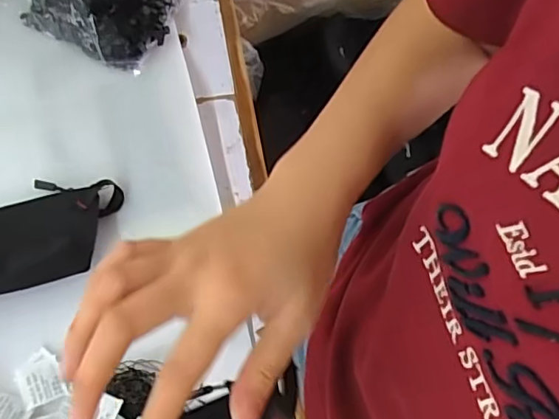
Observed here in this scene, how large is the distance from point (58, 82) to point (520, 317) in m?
0.524

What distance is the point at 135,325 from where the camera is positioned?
231 mm

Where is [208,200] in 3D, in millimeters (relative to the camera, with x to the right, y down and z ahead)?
(-77, -9, 571)

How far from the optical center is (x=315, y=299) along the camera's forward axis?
267 mm

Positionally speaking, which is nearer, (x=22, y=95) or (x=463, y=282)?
(x=463, y=282)

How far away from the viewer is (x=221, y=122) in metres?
0.609

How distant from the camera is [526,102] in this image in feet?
0.738

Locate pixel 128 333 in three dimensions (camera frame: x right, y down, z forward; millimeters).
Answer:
(-65, 53, 228)

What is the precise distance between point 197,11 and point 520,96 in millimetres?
503

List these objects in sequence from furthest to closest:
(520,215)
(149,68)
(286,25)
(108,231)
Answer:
(286,25)
(149,68)
(108,231)
(520,215)

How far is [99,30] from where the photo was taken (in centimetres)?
58.9

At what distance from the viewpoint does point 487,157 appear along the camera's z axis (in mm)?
235

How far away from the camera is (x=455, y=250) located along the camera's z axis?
248 mm

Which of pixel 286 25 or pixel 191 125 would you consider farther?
pixel 286 25

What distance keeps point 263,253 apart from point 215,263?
24mm

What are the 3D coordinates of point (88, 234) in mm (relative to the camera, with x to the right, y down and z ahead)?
(-184, 24, 509)

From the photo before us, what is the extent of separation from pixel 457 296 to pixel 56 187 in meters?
0.425

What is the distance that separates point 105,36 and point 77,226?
0.734ft

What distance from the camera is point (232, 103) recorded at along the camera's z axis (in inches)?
24.49

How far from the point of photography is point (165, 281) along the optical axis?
0.245 meters

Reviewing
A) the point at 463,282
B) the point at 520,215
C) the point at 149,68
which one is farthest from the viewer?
the point at 149,68

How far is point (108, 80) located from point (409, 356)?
1.459 ft

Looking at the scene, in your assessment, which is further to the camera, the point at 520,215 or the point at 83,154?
the point at 83,154
